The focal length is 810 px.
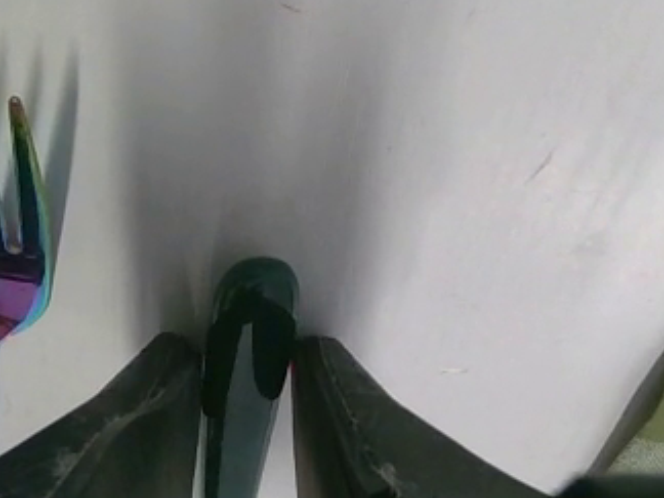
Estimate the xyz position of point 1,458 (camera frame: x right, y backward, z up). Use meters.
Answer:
(-0.035, -0.081, -0.022)

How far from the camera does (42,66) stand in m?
0.112

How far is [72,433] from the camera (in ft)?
0.291

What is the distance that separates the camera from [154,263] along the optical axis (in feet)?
0.444

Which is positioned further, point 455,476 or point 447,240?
point 447,240

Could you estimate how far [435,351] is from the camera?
0.152 m

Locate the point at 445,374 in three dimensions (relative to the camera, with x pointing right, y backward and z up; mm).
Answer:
(21, -156, -24)

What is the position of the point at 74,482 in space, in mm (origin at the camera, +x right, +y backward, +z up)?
(-24, -74, -22)

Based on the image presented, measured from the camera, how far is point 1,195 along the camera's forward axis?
0.404 feet

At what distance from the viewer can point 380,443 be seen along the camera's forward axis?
90 mm

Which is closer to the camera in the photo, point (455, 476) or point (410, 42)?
point (455, 476)

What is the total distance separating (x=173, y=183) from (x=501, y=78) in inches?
2.04

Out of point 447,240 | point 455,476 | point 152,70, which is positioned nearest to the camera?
point 455,476

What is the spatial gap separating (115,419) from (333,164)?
0.053m

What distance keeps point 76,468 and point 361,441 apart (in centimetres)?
3.1

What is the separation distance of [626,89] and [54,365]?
0.358 ft

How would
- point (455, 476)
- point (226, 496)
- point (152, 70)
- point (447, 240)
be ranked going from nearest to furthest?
point (455, 476) → point (152, 70) → point (447, 240) → point (226, 496)

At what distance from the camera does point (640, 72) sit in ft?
0.392

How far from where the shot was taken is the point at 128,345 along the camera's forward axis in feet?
0.480

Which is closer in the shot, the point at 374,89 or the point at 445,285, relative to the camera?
the point at 374,89

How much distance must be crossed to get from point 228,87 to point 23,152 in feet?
0.108

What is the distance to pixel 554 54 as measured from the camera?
11.7cm

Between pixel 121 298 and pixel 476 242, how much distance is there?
6.2 cm
